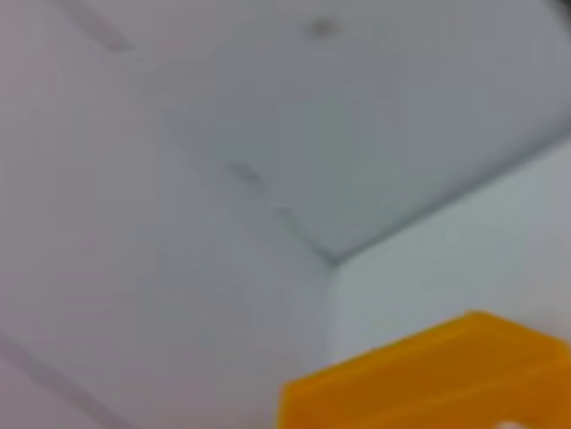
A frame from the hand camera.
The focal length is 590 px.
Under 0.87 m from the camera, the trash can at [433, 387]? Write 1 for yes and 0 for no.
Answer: 1
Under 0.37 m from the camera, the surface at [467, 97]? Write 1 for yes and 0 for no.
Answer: 0
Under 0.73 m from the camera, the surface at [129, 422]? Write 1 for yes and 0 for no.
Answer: 1
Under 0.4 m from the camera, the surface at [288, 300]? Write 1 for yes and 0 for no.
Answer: 0
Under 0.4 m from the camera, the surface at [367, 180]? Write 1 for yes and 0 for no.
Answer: 0
